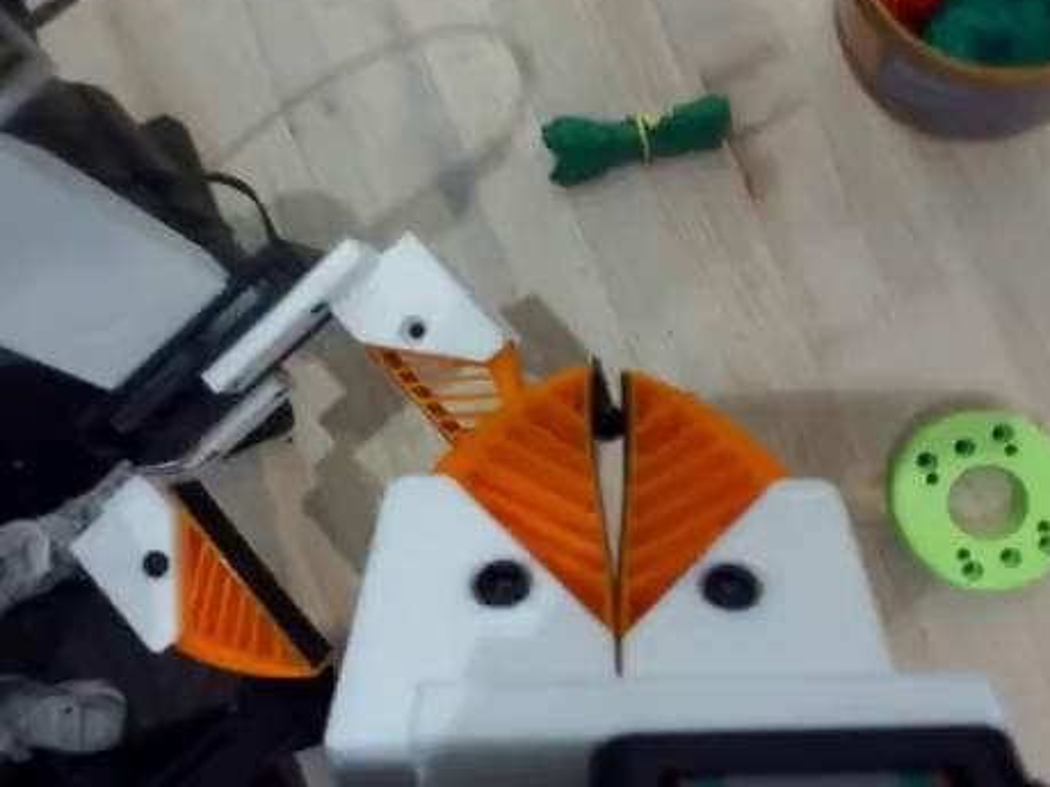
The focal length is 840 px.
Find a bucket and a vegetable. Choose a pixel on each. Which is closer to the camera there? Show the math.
Bucket: at (982, 46), depth ≈ 36.3 cm
Vegetable: at (633, 133), depth ≈ 44.0 cm
Comparison: 36.3 < 44.0
Answer: bucket
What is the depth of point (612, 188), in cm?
46.3
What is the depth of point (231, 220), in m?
0.494
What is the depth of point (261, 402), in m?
0.327
